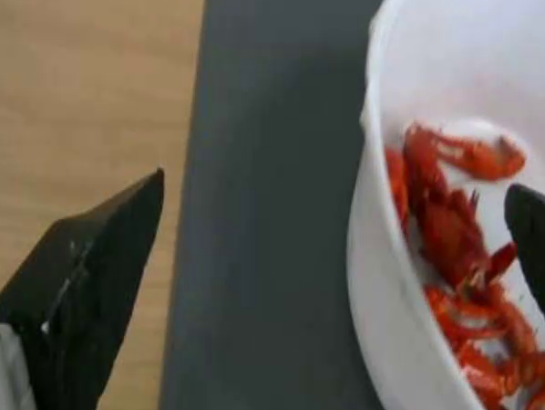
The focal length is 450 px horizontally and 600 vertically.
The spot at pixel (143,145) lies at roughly 27.8 centimetres from the camera.
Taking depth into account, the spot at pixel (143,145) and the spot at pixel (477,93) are 20.9 centimetres apart.
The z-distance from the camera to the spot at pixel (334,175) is 28.9 centimetres.
